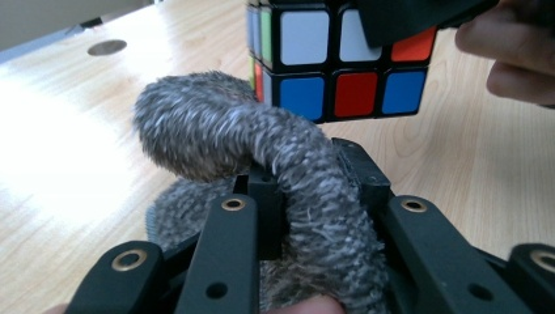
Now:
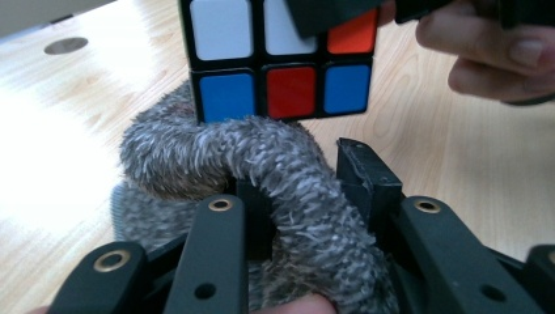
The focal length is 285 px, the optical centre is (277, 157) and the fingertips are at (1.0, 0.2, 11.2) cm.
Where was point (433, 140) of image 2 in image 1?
[464, 144]
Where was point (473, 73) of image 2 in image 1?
[513, 78]
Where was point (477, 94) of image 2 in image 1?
[516, 98]
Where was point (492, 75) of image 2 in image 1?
[532, 79]
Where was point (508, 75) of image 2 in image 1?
[548, 79]
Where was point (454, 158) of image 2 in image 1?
[485, 162]
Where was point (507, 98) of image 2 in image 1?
[545, 104]
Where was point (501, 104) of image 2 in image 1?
[537, 108]
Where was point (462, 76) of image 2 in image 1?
[502, 80]
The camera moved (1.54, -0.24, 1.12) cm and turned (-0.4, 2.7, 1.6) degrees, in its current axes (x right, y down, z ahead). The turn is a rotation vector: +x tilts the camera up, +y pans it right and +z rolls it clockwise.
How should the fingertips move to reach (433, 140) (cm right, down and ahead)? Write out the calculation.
Same point in image 1: (464, 144)
Lens distortion: small
With the camera's turn undone = (464, 144) rotated by (0.4, -2.7, -1.6) degrees = (445, 138)
Disparity in x = 445 - 433 = 12 px
Pixels from centre = 445 - 277 = 168 px
Depth = (focal length · move right - pixels from centre · move ahead) / disparity = (285 · 1.54 - 168 · 1.12) / 12 = (438.9 - 188.16) / 12 = 250.74 / 12 = 20.9 cm
Right of the camera ≈ 11.6 cm
Down from the camera ≈ -1.2 cm
From the fingertips = (right, down, depth) - fingertips = (11.6, -1.2, 20.9) - (1.0, 0.2, 11.2) = (10.6, -1.4, 9.7) cm
Between the fingers? no
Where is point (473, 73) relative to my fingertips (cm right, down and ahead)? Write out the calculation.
Same point in image 1: (513, 78)
Lens distortion: small
With the camera's turn undone = (513, 78) rotated by (0.4, -2.7, -1.6) degrees = (489, 73)
Disparity in x = 489 - 473 = 16 px
Pixels from centre = 489 - 277 = 212 px
Depth = (focal length · move right - pixels from centre · move ahead) / disparity = (285 · 1.54 - 212 · 1.12) / 16 = (438.9 - 237.44) / 16 = 201.46 / 16 = 12.6 cm
Right of the camera = (x - centre x) · depth / focal length = (473 - 277) · 12.6 / 285 = 8.7 cm
Down from the camera = (y - centre y) · depth / focal length = (73 - 157) · 12.6 / 285 = -3.7 cm
From the fingertips = (right, down, depth) - fingertips = (8.7, -3.7, 12.6) - (1.0, 0.2, 11.2) = (7.7, -3.9, 1.4) cm
Between the fingers? no
